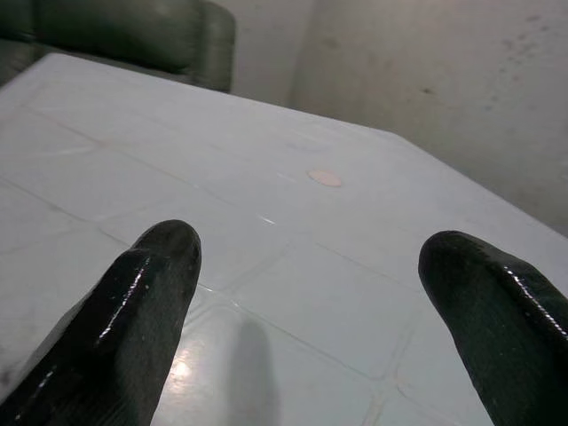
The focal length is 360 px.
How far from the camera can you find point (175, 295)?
0.266ft

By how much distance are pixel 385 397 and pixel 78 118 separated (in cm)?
43.4

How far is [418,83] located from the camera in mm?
991

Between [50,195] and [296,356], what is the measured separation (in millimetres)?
225

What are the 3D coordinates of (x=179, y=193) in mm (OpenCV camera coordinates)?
(-100, -17, 337)

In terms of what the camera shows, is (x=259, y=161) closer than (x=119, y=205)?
No

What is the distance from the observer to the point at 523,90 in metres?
0.847

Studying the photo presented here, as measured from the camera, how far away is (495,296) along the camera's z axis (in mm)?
72

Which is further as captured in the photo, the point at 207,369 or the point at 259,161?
the point at 259,161

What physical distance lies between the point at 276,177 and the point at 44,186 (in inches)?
9.39

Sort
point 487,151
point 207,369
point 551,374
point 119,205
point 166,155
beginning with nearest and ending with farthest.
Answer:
point 551,374 < point 207,369 < point 119,205 < point 166,155 < point 487,151

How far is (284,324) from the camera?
23.1cm

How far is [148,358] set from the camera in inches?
2.68

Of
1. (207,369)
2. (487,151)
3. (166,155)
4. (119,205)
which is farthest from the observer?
(487,151)

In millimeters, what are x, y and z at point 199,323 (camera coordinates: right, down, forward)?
(-52, 66, 212)

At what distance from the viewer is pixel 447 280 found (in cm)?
9.0

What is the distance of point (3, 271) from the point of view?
20.6 centimetres

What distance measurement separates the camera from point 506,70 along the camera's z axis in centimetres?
85.7

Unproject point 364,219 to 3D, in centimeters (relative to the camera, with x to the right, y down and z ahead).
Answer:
(8.8, 0.8, 40.6)

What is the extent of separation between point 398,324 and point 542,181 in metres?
0.797

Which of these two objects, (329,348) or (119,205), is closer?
(329,348)

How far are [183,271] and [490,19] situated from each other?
1.063 metres

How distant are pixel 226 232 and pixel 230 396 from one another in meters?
0.145
